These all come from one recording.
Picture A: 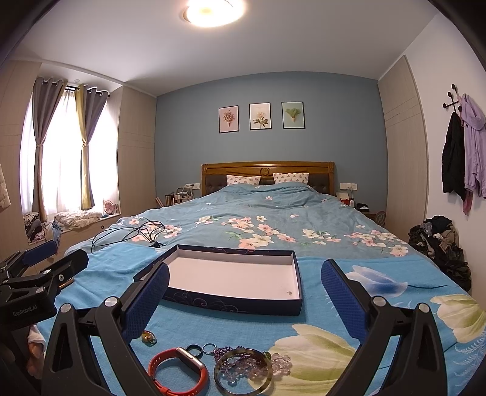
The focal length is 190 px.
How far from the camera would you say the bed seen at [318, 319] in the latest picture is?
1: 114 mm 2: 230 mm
2
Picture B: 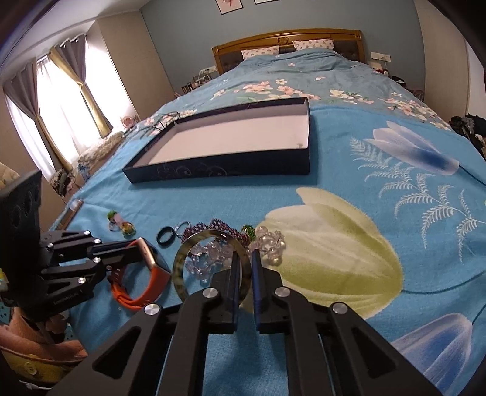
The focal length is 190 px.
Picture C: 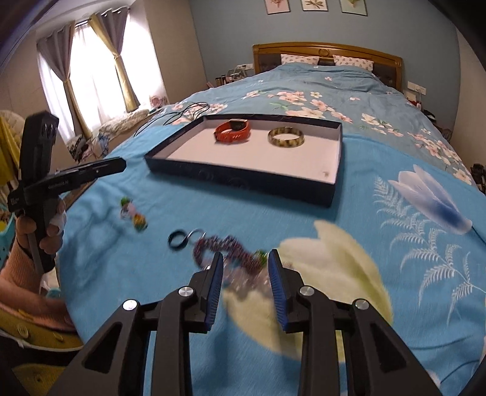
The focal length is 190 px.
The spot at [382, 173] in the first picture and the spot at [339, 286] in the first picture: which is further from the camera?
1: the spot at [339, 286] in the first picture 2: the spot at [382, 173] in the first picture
2
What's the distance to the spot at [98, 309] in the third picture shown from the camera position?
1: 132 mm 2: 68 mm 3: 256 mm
1
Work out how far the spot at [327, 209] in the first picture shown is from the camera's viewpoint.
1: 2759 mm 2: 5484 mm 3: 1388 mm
3
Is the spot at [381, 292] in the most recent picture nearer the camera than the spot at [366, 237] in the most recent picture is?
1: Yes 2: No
1
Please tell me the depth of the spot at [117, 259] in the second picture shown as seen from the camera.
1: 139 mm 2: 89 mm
1
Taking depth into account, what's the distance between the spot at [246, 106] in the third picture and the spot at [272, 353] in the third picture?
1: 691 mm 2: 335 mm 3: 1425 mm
1
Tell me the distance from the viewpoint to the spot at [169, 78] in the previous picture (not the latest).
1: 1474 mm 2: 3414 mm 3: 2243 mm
3
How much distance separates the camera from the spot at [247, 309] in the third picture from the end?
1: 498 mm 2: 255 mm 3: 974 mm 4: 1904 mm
2
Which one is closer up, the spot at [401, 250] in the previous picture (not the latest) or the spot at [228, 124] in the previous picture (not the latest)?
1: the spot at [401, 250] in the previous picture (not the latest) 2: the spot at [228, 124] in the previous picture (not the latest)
1
